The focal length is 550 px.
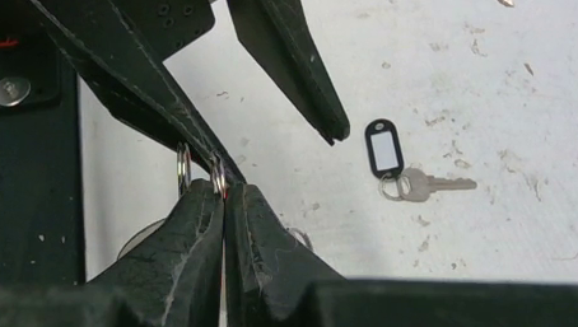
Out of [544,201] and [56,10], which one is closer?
[56,10]

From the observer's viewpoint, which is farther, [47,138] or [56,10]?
[47,138]

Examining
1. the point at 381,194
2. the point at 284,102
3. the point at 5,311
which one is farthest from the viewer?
the point at 284,102

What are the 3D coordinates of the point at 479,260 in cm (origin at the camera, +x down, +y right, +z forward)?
(5.8, 11.5, 35.5)

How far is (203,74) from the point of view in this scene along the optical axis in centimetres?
43.0

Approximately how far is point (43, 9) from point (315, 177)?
24.9 cm

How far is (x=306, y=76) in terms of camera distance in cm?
19.2

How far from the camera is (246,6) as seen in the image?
19.3cm

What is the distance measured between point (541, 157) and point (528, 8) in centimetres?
15.5

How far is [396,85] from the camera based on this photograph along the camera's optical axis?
0.43 metres

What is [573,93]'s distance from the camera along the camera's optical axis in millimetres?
432

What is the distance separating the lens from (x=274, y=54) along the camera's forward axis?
19.6 cm

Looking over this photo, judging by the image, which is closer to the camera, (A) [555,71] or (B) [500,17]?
(A) [555,71]

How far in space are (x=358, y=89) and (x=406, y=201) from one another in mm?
99

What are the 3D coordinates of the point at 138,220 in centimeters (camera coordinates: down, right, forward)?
(3.7, -10.0, 35.9)

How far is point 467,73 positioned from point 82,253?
1.027 ft

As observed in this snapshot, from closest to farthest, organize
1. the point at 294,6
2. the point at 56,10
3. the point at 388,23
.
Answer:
the point at 56,10, the point at 294,6, the point at 388,23

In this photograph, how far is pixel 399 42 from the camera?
455mm

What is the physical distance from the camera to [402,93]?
0.42 m

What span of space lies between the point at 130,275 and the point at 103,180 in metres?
0.31

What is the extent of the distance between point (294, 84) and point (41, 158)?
0.843 ft

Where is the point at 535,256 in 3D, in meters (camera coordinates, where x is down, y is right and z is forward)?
(0.056, 0.150, 0.358)

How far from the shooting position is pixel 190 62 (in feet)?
1.43
